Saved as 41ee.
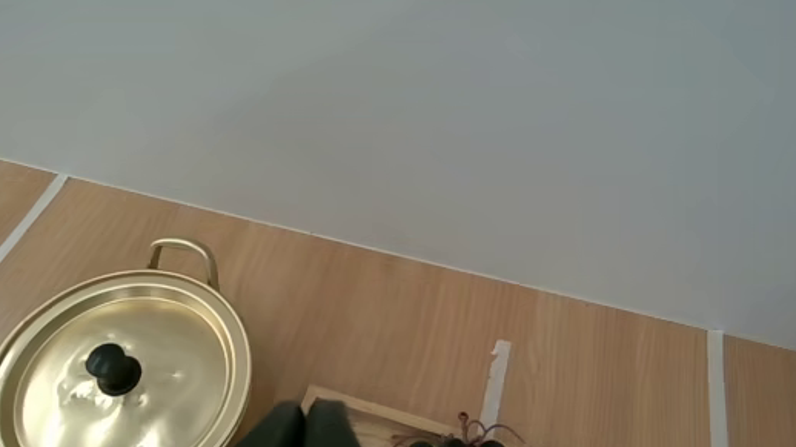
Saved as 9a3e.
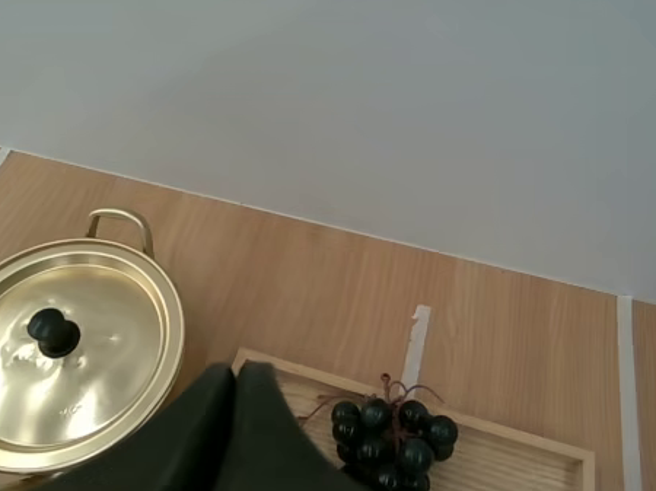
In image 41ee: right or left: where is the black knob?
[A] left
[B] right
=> A
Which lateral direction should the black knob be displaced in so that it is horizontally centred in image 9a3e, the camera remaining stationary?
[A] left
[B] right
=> B
